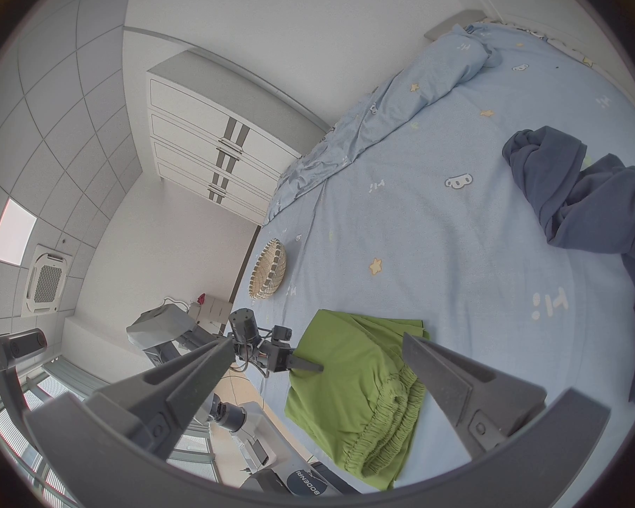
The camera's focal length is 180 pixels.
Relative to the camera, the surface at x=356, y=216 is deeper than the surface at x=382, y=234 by 0.105m.
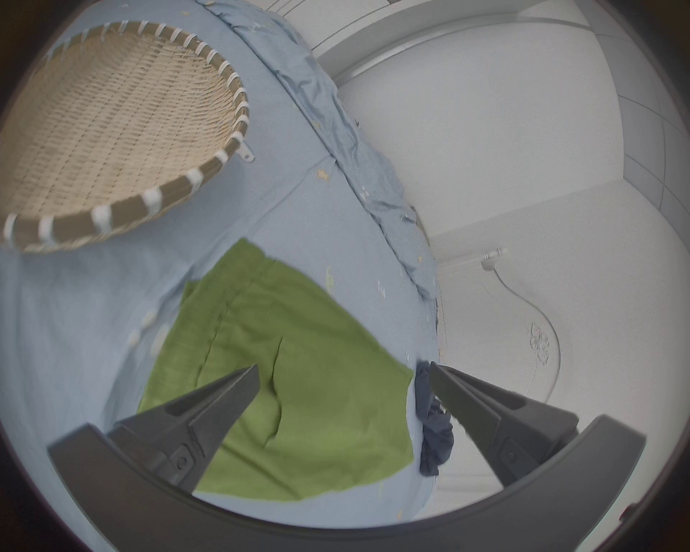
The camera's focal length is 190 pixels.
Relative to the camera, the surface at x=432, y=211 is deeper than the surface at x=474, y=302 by 0.543m.
